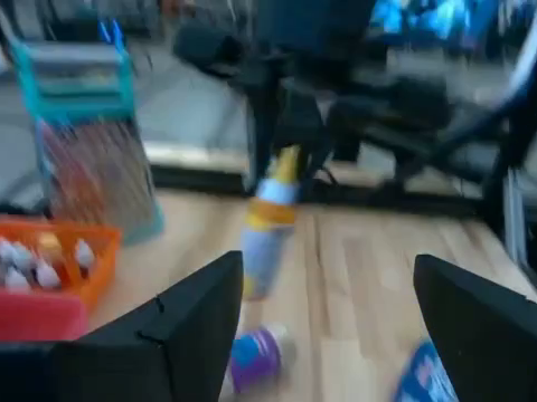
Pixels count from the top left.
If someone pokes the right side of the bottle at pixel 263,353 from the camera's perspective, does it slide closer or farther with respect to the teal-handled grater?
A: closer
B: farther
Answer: A
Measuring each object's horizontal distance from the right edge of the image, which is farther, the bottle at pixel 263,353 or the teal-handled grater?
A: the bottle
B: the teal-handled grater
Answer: B
